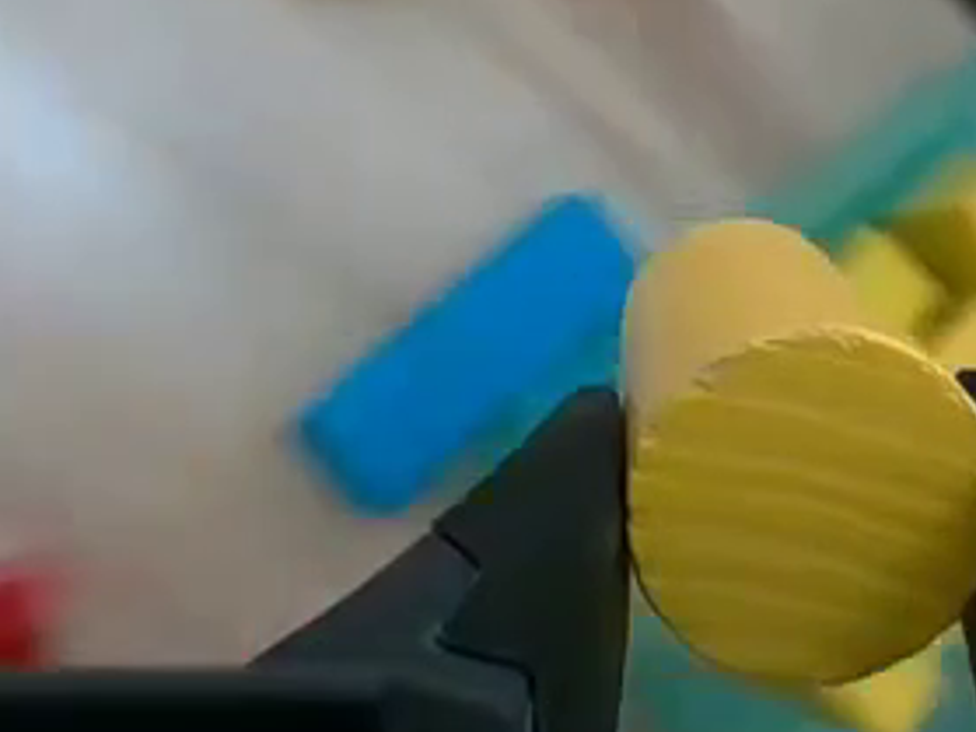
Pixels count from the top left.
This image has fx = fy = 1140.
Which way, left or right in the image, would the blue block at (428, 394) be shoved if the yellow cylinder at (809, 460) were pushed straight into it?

left

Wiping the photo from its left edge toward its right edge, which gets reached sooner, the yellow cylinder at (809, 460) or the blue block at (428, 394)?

the blue block

